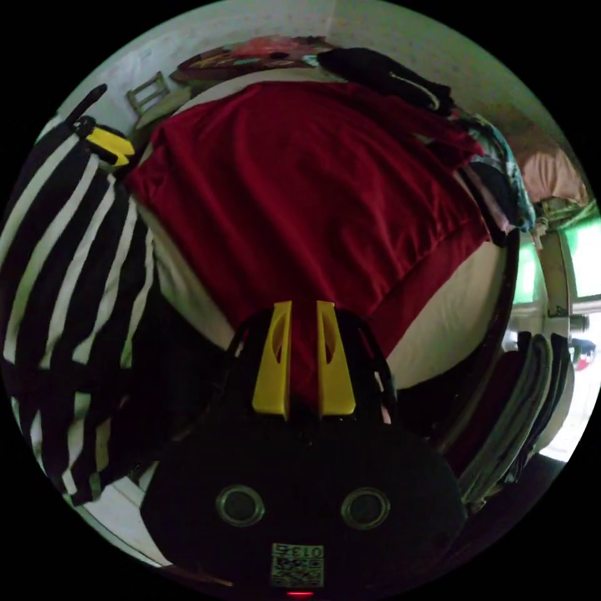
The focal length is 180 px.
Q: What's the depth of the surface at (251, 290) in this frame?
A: 19.4 centimetres
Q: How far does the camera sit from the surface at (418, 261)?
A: 21.0 centimetres
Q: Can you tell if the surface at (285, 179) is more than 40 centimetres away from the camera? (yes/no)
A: no
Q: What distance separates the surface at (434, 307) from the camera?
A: 21.1 centimetres
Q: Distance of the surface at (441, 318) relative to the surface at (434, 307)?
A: 2.1 centimetres
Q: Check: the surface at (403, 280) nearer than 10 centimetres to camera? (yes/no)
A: no
